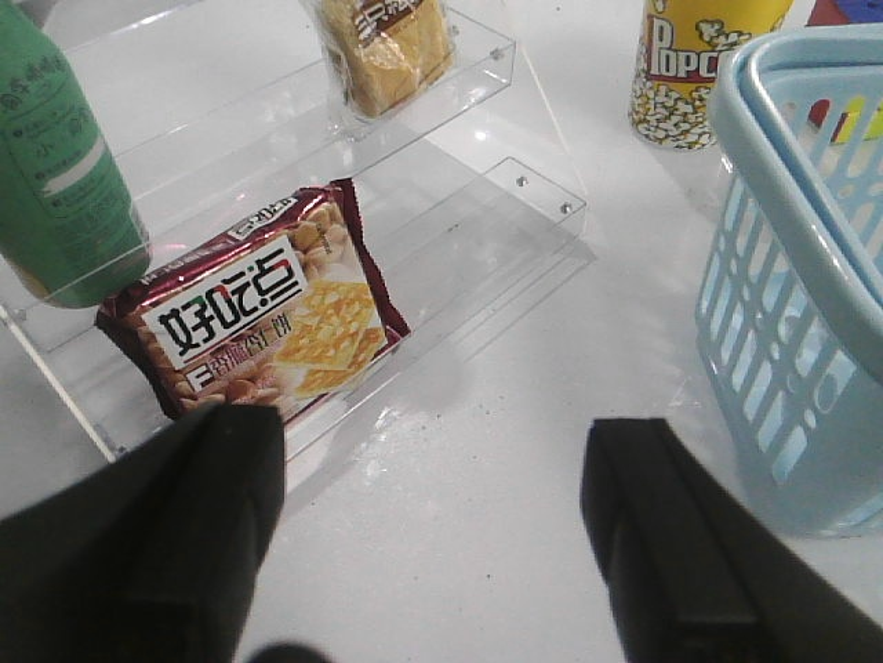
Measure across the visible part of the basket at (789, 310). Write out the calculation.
Physical size ~ 25.8 cm
Opposite edges: (789, 32), (789, 528)
Size in the image = 528 - 32 = 496 px
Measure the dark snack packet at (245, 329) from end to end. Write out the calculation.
Physical size ~ 13.7 cm
Opposite edges: (150, 379), (374, 263)
Size in the image = sqrt((374 - 150)**2 + (379 - 263)**2) = 252 px
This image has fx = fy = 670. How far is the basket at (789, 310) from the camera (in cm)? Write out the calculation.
Depth = focal length * physical size / size in the image = 670 * 25.8 / 496 = 34.9 cm
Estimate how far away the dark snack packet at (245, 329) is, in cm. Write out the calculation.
Depth = focal length * physical size / size in the image = 670 * 13.7 / 252 = 36.4 cm
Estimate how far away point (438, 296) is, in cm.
48.6
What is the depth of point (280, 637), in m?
0.345
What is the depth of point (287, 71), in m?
0.683
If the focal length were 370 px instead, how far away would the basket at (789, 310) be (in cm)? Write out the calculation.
Depth = focal length * physical size / size in the image = 370 * 25.8 / 496 = 19.2 cm
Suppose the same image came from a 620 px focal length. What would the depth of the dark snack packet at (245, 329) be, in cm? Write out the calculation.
Depth = focal length * physical size / size in the image = 620 * 13.7 / 252 = 33.7 cm
